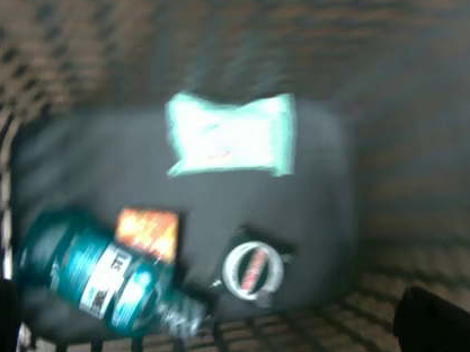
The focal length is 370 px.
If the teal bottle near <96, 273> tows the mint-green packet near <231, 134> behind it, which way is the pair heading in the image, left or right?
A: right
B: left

B

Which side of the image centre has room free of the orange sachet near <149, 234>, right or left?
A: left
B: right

B

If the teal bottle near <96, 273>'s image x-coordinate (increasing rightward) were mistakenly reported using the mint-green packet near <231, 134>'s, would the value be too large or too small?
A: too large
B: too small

A

